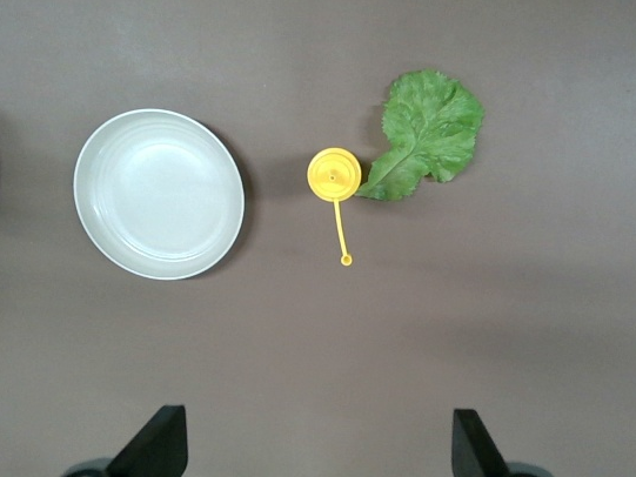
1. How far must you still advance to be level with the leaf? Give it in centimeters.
37.2 cm
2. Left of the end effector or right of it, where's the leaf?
right
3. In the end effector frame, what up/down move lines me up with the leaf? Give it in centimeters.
17.2 cm up
